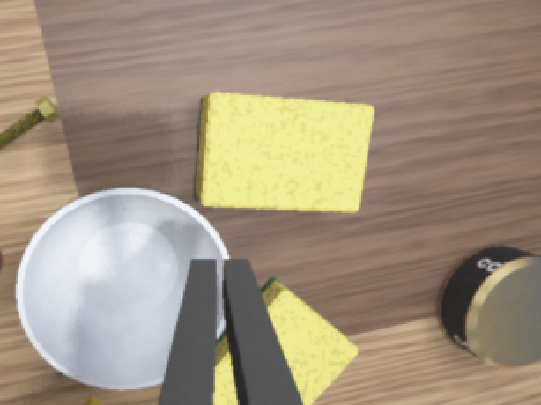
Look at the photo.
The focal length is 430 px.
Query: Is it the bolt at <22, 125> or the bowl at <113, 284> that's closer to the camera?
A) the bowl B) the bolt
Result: B
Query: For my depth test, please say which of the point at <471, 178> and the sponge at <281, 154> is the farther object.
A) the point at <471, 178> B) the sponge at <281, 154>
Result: A
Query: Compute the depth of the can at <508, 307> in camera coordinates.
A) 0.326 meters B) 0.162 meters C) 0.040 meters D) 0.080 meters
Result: A
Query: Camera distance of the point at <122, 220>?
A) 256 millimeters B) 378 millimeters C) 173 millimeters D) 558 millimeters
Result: A
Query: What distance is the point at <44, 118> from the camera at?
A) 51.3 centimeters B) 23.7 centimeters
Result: B
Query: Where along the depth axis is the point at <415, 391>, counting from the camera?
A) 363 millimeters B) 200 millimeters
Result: A
